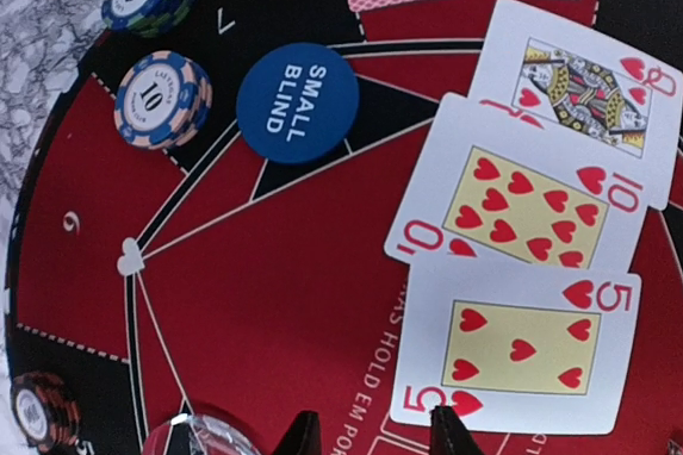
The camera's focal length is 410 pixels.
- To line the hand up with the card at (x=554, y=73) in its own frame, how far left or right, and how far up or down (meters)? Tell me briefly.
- Go 0.070 m to the right and 0.077 m up.
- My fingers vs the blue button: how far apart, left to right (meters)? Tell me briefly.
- 0.028 m to the left, roughly.
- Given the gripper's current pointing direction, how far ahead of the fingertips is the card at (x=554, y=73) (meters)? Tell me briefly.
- 0.089 m along the approach axis.
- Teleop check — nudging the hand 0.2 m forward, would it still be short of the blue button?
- No
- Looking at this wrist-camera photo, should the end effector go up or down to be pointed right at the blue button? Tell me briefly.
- The answer is up.
